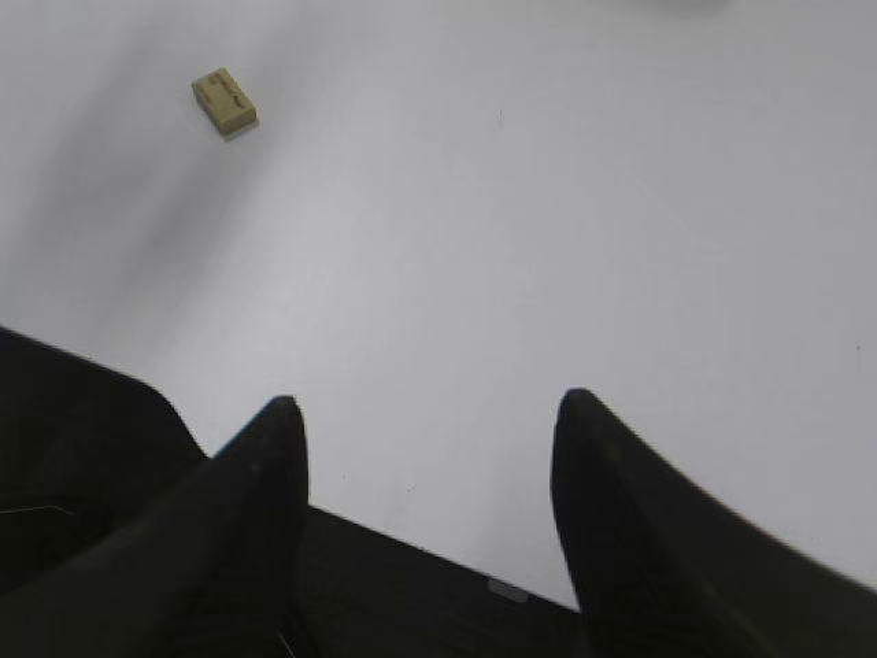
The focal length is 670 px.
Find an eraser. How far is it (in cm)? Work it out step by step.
Pixel: (221, 96)
Edges: (207, 76), (243, 128)
Size in pixels = √((243 - 207)² + (128 - 76)²) = 63 px
Physical size ≈ 3.3 cm
Depth = focal length · physical size / size in pixels = 670 · 3.3 / 63 = 35.1 cm
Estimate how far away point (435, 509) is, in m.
0.307
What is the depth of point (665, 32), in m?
0.420
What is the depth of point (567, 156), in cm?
38.1
